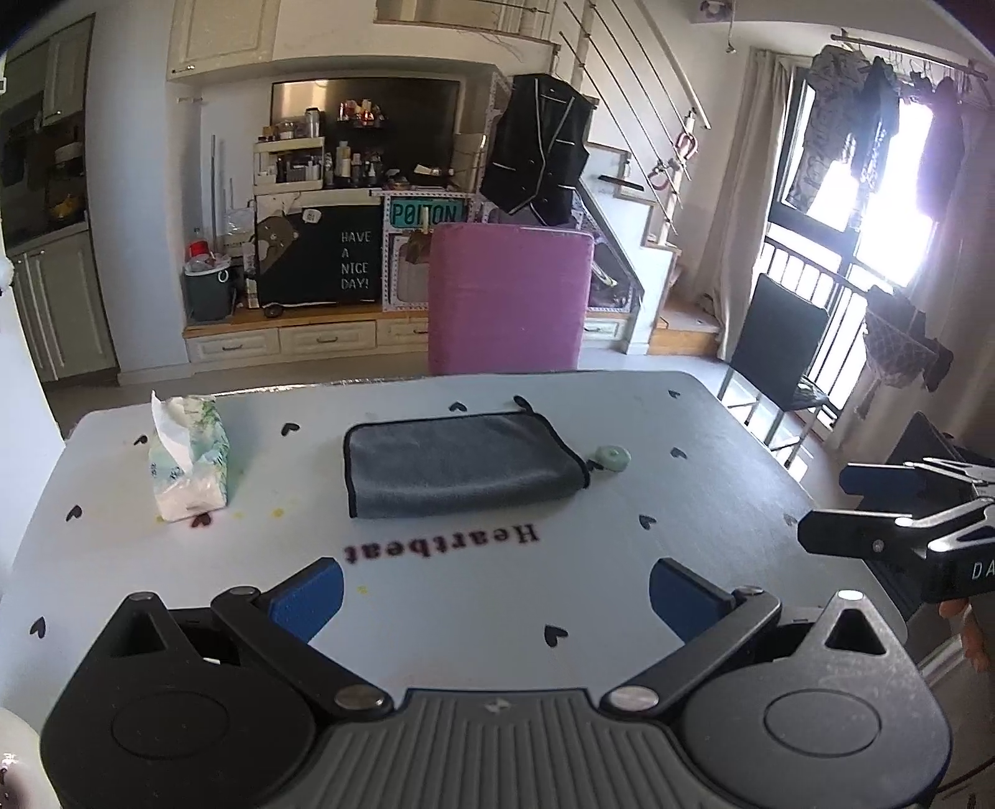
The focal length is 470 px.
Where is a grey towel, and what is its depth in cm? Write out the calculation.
Position in the image: (463, 464)
Endpoints: (345, 475), (566, 444)
Span in the image = sqrt((566 - 345)^2 + (475 - 444)^2) = 223 px
True span: about 30.4 cm
Depth = focal length * true span / span in the image = 470 * 30.4 / 223 = 64.1 cm
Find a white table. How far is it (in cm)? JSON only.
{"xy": [716, 559], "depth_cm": 54.2}
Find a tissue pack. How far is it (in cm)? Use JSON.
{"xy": [186, 460], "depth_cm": 46.0}
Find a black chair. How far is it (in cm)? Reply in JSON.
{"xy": [777, 348], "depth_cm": 164.7}
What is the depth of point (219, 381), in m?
2.002
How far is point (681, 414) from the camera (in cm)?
80.6
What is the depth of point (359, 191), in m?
1.805
